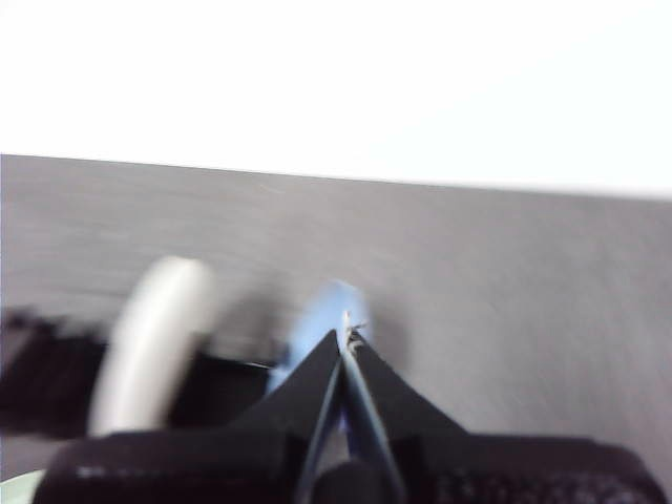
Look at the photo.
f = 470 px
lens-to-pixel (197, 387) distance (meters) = 0.552
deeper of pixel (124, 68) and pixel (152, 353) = pixel (124, 68)
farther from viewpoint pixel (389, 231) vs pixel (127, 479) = pixel (389, 231)
